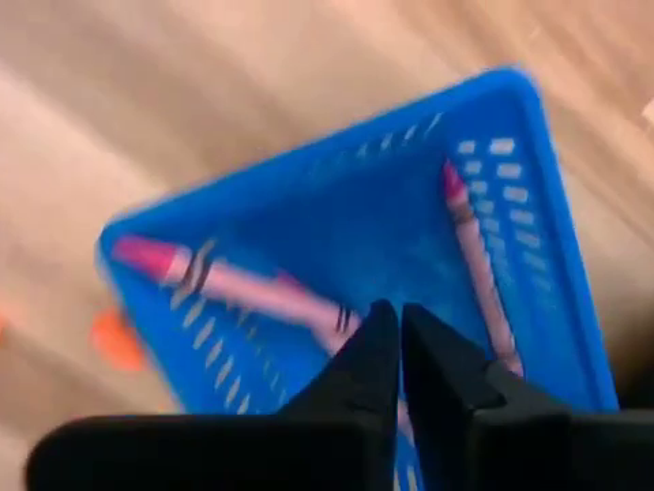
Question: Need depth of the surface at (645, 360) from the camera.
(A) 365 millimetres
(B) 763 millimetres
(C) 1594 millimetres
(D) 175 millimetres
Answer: (D) 175 millimetres

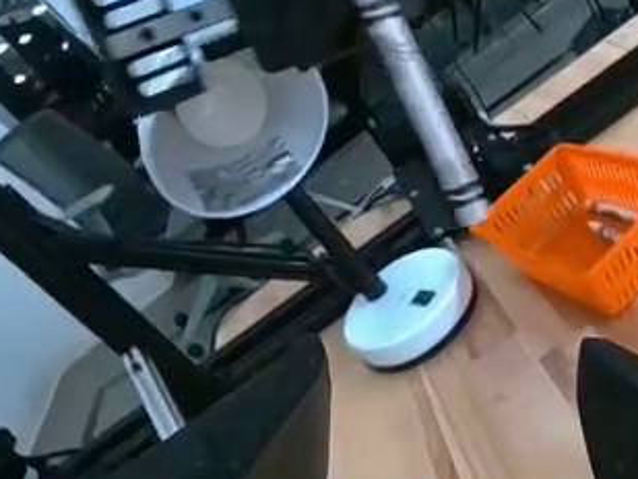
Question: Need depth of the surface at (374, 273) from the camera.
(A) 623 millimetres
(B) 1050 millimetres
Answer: (A) 623 millimetres

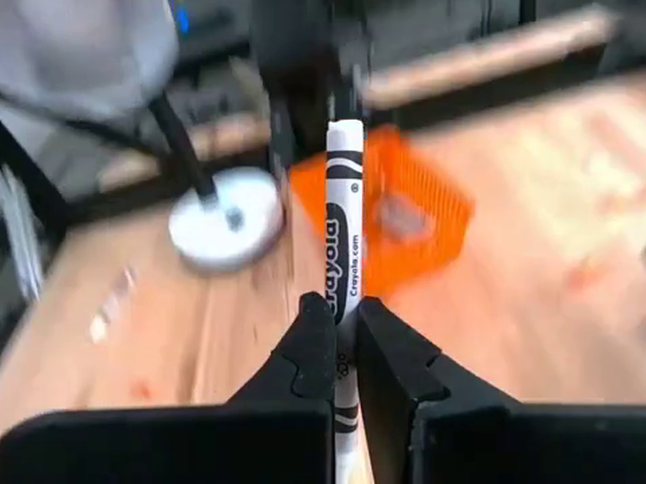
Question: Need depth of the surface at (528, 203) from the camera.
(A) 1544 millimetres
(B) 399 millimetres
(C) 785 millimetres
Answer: (B) 399 millimetres

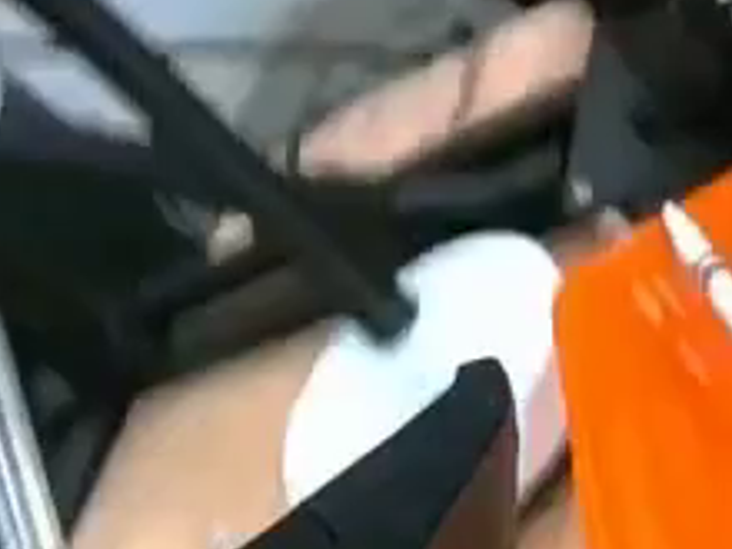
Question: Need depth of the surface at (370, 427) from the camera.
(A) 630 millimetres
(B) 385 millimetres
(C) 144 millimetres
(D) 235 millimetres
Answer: (B) 385 millimetres

